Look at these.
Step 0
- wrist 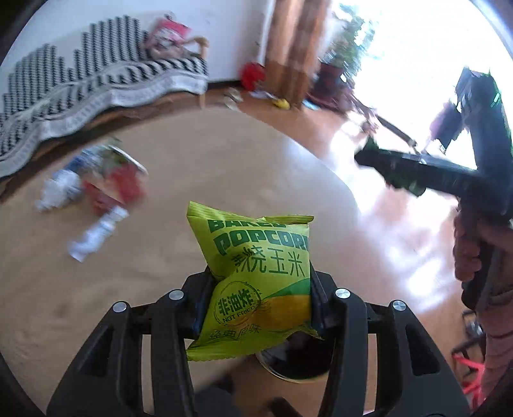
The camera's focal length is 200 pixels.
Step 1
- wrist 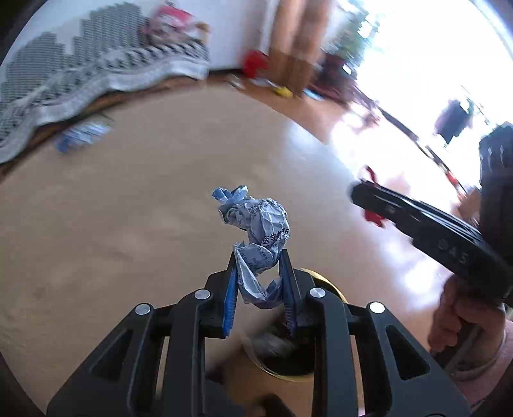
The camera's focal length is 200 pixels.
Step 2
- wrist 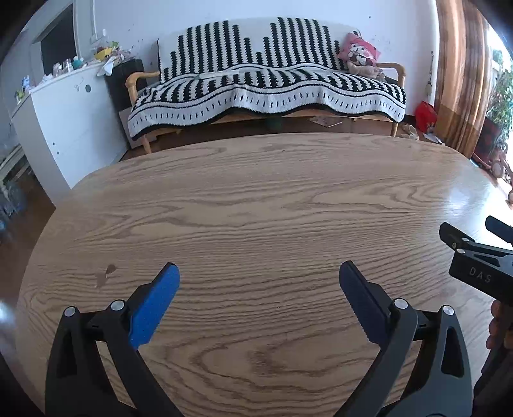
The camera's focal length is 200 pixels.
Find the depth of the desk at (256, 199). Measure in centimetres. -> about 25.6 cm
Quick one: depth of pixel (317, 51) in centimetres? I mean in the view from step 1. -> about 144.1 cm
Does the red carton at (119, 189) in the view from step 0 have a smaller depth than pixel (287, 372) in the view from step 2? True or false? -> false
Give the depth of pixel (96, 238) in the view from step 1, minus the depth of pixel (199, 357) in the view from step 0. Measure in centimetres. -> 10.7 cm
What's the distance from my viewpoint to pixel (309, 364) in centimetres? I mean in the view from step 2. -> about 11.8 cm
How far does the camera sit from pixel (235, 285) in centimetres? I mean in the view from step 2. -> about 17.6 cm
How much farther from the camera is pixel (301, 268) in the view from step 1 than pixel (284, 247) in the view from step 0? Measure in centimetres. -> 12.6 cm
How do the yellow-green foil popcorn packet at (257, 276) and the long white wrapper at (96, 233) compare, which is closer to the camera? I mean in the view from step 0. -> the yellow-green foil popcorn packet
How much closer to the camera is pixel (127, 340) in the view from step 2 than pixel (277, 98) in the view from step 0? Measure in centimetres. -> 194.6 cm
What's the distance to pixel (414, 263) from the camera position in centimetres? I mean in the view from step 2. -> about 16.7 cm
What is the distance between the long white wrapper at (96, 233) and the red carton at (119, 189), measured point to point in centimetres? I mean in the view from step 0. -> about 7.3 cm
